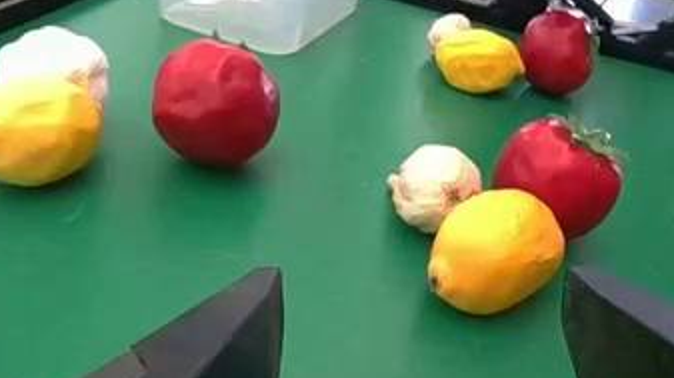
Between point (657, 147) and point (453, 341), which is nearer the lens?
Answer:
point (453, 341)
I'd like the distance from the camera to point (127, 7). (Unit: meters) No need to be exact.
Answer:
0.56
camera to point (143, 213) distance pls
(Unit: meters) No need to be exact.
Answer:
0.33
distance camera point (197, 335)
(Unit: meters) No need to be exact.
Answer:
0.08
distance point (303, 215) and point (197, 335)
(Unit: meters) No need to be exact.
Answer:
0.27
